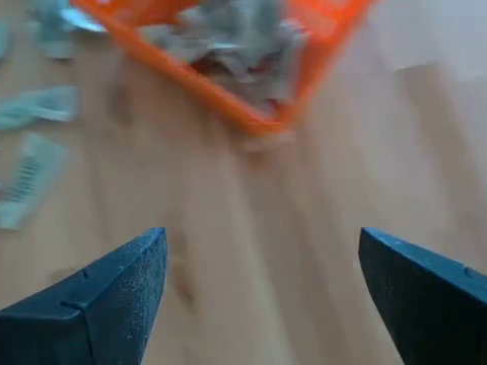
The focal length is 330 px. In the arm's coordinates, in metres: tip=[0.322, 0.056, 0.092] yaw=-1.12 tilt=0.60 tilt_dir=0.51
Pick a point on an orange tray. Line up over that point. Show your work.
Orange tray: at (327, 16)
Going straight down, the gripper lands at: (259, 251)
Gap right in the picture ≈ 0.049 m
Gap up in the picture ≈ 0.164 m
Picture right, in the arm's axes = (cos(yaw), sin(yaw)) = (cos(-1.12), sin(-1.12)) = (0.436, -0.900)
Picture up, in the arm's axes = (-sin(yaw), cos(yaw)) = (0.900, 0.436)
Move = gap right × picture right + gap up × picture up = 0.049 × (0.436, -0.900) + 0.164 × (0.900, 0.436) = (0.169, 0.027) m
Target = tip + move = (0.322, 0.056) + (0.169, 0.027) = (0.491, 0.083) m
Distance to move = √(0.169² + 0.027²) = 0.171 m
Already lined up (within 0.02 m)? 0.171 ≥ 0.02, so no
